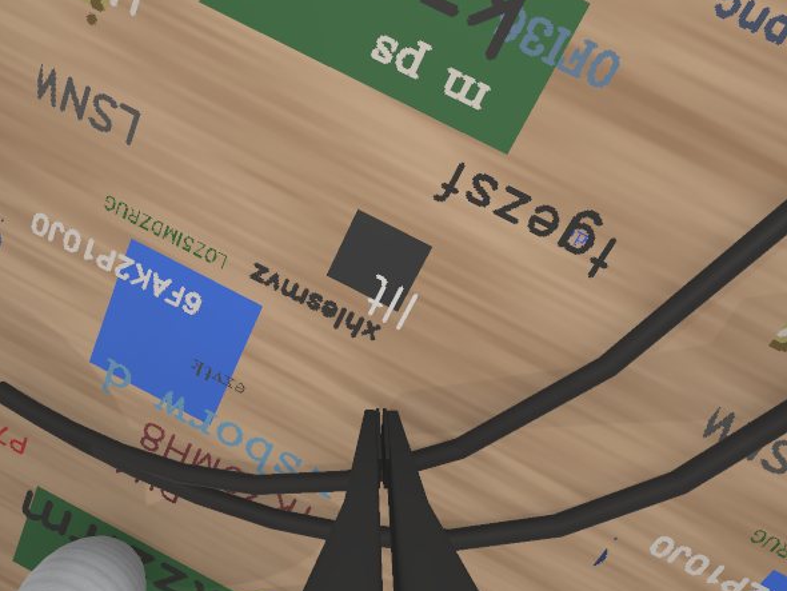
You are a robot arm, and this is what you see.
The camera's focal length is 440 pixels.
I can touch the ball with my fingertips by moving 101 millimetres to the left, 50 millimetres down and 20 millimetres back.
The end effector points straight at the spot at <502, 130> after shifting 35 millimetres to the right and 94 millimetres up.
